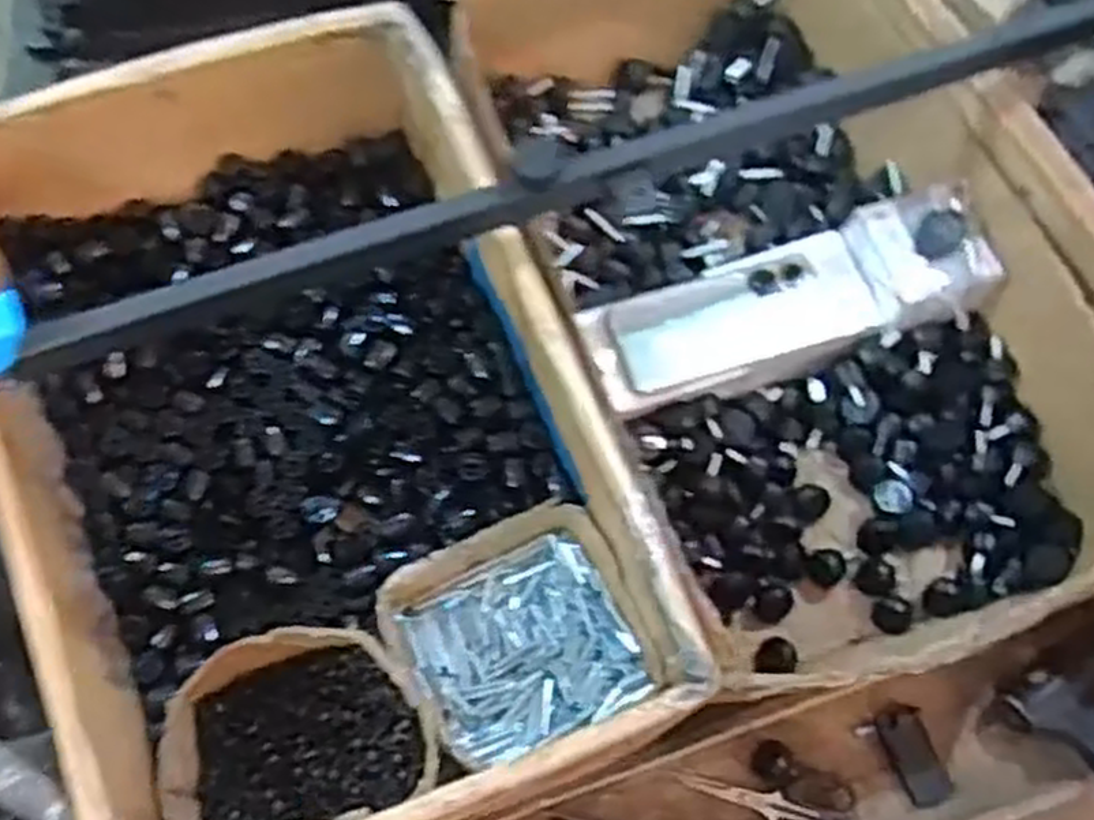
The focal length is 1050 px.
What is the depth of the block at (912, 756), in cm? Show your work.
Edges: (888, 706), (938, 806)
True size ≈ 8.4 cm
Size in the image = sqrt((938 - 888)^2 + (806 - 706)^2) = 112 px
Depth = focal length * true size / size in the image = 1050 * 8.4 / 112 = 78.8 cm
